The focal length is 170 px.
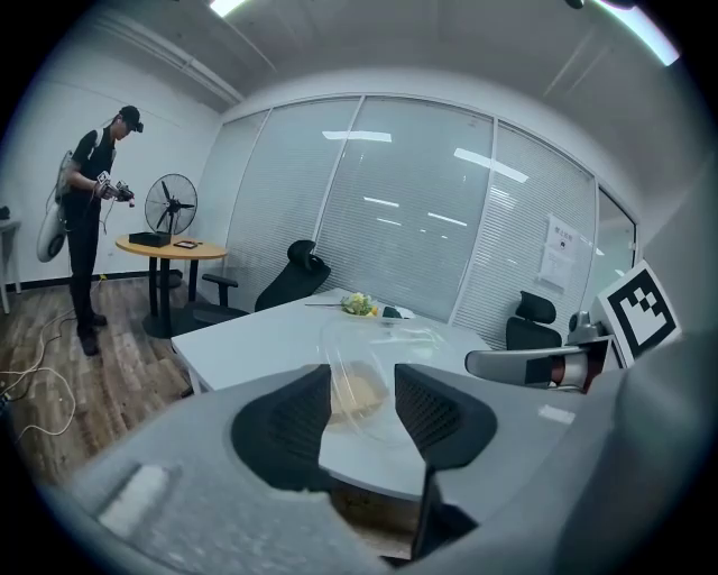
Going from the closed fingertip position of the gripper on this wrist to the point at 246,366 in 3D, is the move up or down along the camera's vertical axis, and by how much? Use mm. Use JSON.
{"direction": "down", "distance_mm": 114}

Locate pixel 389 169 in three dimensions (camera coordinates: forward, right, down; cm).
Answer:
(103.4, 19.5, -79.0)

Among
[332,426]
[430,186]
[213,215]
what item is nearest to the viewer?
[332,426]

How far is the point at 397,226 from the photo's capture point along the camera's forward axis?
105.8cm

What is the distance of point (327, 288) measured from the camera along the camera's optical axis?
121.0 centimetres

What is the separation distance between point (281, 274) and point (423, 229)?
1001mm

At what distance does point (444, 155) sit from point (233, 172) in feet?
6.666

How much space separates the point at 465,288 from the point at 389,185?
2.744ft

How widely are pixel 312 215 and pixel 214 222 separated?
4.342 feet

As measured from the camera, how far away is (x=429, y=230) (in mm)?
1014

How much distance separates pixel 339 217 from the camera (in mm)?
1147

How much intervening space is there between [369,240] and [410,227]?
278 millimetres

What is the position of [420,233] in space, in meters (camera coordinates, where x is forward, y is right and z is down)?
(1.029, 0.374, -0.322)

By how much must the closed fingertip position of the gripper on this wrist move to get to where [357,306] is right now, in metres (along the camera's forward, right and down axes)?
(0.627, -0.027, 0.046)

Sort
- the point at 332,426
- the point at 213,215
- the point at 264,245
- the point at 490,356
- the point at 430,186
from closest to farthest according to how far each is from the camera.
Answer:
the point at 490,356
the point at 332,426
the point at 430,186
the point at 264,245
the point at 213,215

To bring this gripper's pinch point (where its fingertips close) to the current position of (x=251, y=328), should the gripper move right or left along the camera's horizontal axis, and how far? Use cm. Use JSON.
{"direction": "left", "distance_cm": 30.8}

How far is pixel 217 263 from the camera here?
1.509m

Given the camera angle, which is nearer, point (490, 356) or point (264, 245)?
point (490, 356)

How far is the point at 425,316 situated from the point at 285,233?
1.216 meters

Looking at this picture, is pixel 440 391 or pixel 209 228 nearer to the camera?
pixel 440 391

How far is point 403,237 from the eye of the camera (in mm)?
1057

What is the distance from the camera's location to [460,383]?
2.44 inches

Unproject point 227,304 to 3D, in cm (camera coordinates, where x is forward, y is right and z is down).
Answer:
(97.9, -92.1, 14.8)

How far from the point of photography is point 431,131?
933 mm

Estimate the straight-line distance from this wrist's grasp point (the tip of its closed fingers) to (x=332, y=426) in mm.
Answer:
216

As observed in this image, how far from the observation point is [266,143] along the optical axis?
1.259 m

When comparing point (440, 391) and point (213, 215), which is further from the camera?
point (213, 215)
